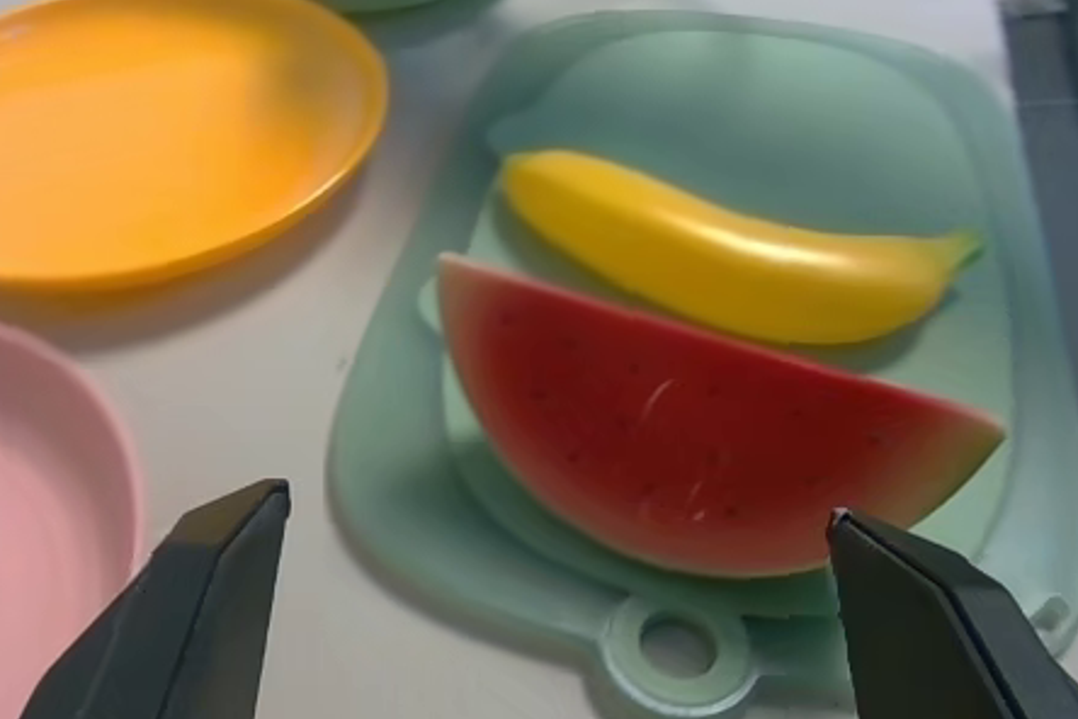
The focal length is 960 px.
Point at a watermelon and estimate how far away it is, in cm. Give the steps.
Pixel: (702, 450)
Edge pixels: (463, 381), (921, 518)
Size in the image = √((921 − 463)² + (518 − 381)²) = 478 px
True size ≈ 10.7 cm
Distance = focal length × true size ÷ size in the image = 960 × 10.7 ÷ 478 = 21.5 cm
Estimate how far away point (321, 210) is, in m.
0.358
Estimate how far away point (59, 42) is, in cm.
42.0
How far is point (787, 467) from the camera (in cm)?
20.3
